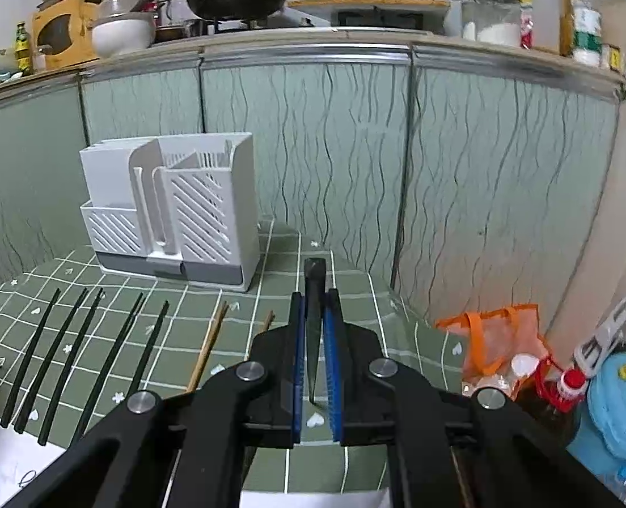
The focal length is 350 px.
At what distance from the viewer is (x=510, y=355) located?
613mm

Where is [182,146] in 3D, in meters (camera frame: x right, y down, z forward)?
(-0.172, -0.139, 0.422)

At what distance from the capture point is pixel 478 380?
59.2 cm

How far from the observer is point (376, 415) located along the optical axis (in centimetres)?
7.4

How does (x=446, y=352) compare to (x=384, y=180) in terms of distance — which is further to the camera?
(x=384, y=180)

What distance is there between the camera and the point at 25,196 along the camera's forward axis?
26.84 inches

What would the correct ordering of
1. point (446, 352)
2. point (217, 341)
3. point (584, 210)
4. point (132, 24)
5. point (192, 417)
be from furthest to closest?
1. point (132, 24)
2. point (584, 210)
3. point (446, 352)
4. point (217, 341)
5. point (192, 417)

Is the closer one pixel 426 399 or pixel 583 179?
pixel 426 399

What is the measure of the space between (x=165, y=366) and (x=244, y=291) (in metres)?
0.147

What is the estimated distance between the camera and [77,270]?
0.458 meters

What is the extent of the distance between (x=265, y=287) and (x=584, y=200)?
2.112 ft

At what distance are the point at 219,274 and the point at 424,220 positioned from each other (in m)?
0.434

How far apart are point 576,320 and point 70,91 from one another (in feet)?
4.655

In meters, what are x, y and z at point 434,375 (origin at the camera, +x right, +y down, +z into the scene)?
(0.136, 0.140, 0.362)

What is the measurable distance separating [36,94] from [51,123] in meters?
0.101

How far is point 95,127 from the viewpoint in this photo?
0.817 metres

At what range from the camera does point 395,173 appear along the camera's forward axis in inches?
25.92

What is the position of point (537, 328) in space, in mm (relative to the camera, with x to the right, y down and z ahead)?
(460, 165, 600)

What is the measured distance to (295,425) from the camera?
0.072 meters

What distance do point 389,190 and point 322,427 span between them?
1.673 feet

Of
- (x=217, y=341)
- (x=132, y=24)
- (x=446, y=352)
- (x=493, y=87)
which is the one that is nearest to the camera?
(x=217, y=341)

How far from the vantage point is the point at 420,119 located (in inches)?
22.69

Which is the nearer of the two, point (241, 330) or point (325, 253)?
point (241, 330)
